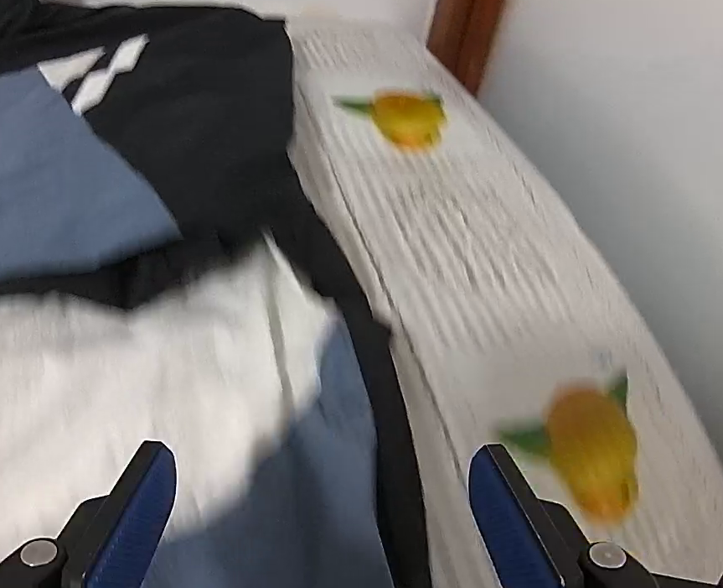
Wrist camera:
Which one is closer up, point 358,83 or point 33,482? point 33,482
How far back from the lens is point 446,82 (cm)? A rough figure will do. 42
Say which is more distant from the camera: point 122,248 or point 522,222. point 522,222
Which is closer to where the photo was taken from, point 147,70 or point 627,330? point 627,330
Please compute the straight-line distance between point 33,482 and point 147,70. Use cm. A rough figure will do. 27
